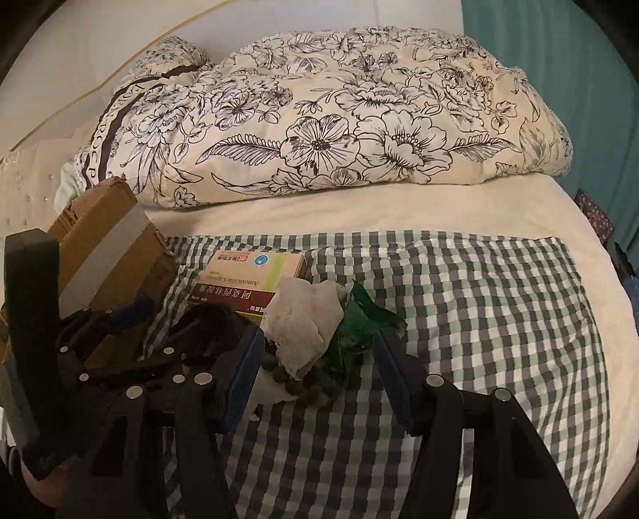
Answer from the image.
> How far into the scene is point column 352, row 432, counting from the camera in centimeters? Answer in a sentence.
From the viewpoint of this photo, point column 352, row 432 is 15.0 centimetres away.
> Please report the distance between the lens and point column 233, row 265. [centimeters] Answer in a sentence.
The estimated depth of point column 233, row 265 from the camera is 23.9 centimetres.
> Is the gap between the camera and point column 212, row 212 smaller than 20 centimetres? Reply YES or NO.
NO.
> What is the depth value of point column 391, row 70 in centimeters? Answer in a sentence.
In camera coordinates, point column 391, row 70 has a depth of 30.9 centimetres.
> Of point column 359, row 396 and point column 492, row 155, which has the smaller depth? Answer in a sentence.
Checking point column 359, row 396 against point column 492, row 155, the one with less depth is point column 359, row 396.
